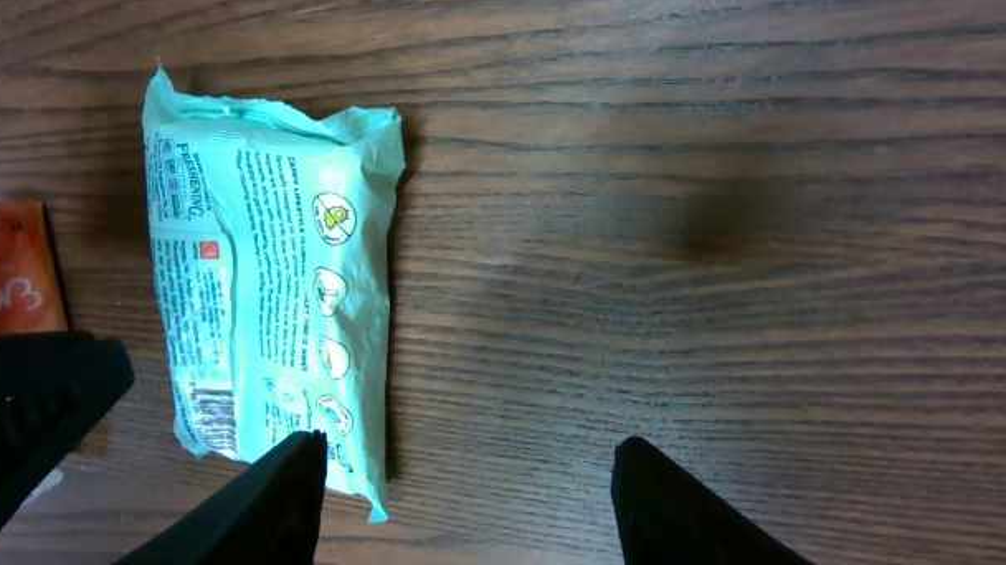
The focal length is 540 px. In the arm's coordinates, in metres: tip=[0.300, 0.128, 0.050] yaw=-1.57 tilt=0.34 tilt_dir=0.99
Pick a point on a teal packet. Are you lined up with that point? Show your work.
Teal packet: pixel (270, 179)
Going straight down, the gripper lands at: (533, 343)
Gap right in the image ≈ -0.062 m
Gap up in the image ≈ 0.045 m
Image right, in the arm's axes = (cos(yaw), sin(yaw)) = (cos(-1.57), sin(-1.57)) = (0.001, -1.000)
Image up, in the arm's axes = (-sin(yaw), cos(yaw)) = (1.000, 0.001)
Move = gap right × image right + gap up × image up = -0.062 × (0.001, -1.000) + 0.045 × (1.000, 0.001) = (0.045, 0.062) m
Goal = tip + move = (0.300, 0.128) + (0.045, 0.062) = (0.345, 0.190) m
Distance to move = √(0.045² + 0.062²) = 0.077 m
Lined up (within 0.02 m)? 0.077 ≥ 0.02, so no
